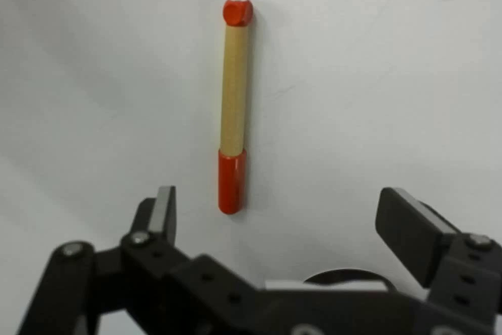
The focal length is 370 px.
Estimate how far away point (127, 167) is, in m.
0.244
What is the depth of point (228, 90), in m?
0.194
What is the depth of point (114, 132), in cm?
23.0
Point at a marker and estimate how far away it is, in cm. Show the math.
Pixel: (234, 91)
Edge pixels: (221, 105), (247, 106)
Span in pixels = √((247 − 221)² + (106 − 105)²) = 26 px
Actual span ≈ 1.4 cm
Depth = focal length × actual span ÷ span in pixels = 370 × 1.4 ÷ 26 = 19.9 cm
